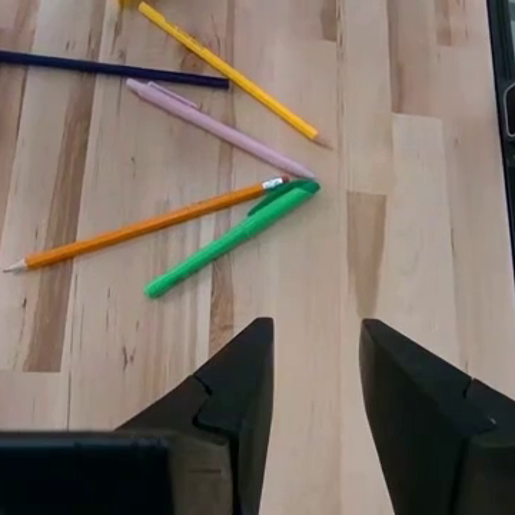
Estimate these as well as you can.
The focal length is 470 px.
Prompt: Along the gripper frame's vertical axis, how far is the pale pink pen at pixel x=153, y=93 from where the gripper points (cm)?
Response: 5.6cm up.

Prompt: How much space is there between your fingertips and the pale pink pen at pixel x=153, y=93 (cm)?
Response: Approximately 27.9cm.

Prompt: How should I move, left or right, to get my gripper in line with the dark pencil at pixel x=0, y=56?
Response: Left.

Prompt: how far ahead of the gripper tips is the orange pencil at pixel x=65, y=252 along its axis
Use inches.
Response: Approximately 7.1in.

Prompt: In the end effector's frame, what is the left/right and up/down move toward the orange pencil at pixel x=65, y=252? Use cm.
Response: 14.9cm to the left, 4.0cm down.

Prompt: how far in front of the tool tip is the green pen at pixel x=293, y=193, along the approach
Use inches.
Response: Approximately 8.9in.

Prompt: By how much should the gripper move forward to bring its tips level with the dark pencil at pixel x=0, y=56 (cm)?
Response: Approximately 24.5cm.

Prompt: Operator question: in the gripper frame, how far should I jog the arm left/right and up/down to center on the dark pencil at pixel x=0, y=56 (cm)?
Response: 20.3cm to the left, 8.0cm up.

